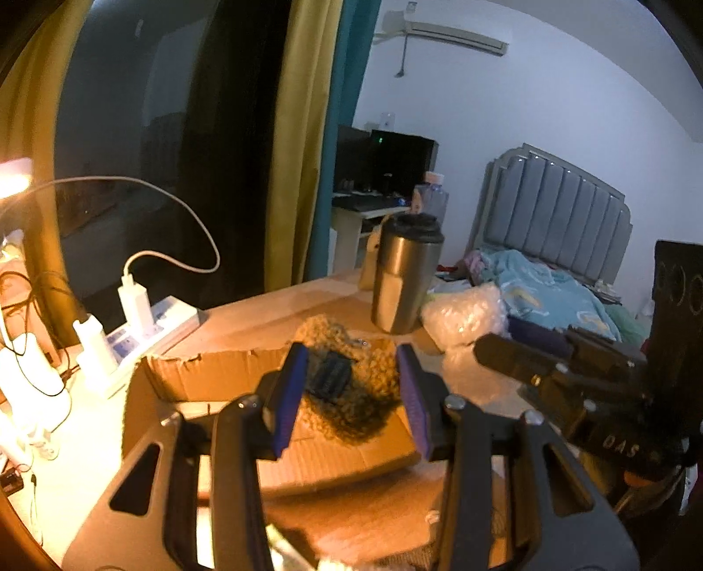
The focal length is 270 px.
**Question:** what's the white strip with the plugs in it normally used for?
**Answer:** It's used to power or charge several devices from one outlet.

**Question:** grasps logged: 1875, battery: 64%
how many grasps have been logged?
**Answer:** 1875 grasps have been logged.

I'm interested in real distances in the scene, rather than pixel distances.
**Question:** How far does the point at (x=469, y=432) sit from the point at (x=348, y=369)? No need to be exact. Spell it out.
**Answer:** Six centimetres.

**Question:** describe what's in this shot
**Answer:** A gripper holds a fuzzy brown item over a cardboard box on a table, with a metal tumbler, a power strip, a bed and a desk with monitors around it.

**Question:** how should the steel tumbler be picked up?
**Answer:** Upright, gripped firmly around the body

